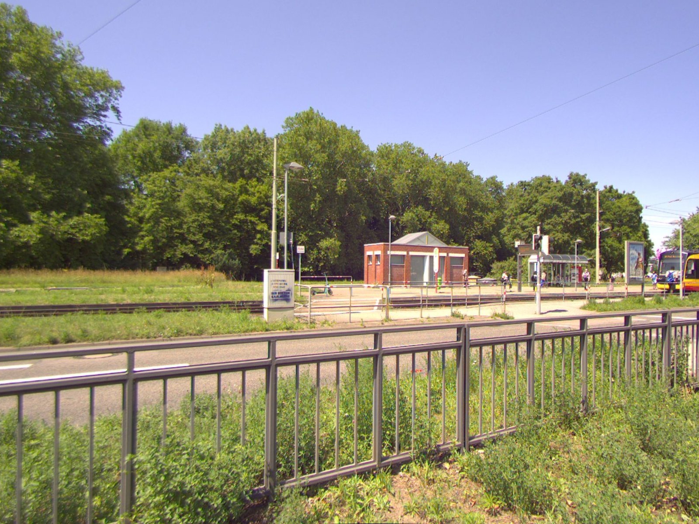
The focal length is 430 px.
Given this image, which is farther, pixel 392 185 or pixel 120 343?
pixel 392 185

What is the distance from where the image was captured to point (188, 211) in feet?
160

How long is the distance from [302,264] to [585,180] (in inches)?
1602

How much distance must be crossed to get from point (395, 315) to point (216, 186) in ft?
144

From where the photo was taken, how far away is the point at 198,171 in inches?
2336

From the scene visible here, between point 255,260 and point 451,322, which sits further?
point 255,260

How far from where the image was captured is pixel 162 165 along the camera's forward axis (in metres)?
65.4

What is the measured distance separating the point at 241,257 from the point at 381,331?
43.2 m

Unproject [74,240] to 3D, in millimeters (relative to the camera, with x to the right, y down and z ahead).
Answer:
(-23801, -1802, 39070)

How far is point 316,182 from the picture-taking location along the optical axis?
5475 centimetres

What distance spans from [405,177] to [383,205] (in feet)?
18.2

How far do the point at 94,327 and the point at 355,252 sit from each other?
52.7 metres

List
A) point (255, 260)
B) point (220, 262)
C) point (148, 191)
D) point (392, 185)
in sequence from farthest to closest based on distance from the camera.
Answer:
point (392, 185), point (148, 191), point (255, 260), point (220, 262)

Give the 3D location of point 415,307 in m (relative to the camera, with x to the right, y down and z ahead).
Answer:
(2.43, 1.61, 15.72)

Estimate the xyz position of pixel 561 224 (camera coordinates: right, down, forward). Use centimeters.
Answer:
(3576, -605, 7041)

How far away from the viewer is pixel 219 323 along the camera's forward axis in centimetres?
1061

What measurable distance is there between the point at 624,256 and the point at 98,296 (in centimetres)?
2288

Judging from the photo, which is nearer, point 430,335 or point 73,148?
point 430,335

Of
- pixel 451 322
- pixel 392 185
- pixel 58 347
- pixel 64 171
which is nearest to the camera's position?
pixel 58 347

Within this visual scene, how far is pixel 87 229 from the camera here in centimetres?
3797

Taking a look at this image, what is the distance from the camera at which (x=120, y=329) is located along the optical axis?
378 inches

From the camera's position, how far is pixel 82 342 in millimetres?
9051

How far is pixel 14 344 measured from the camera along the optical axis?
8.61 meters
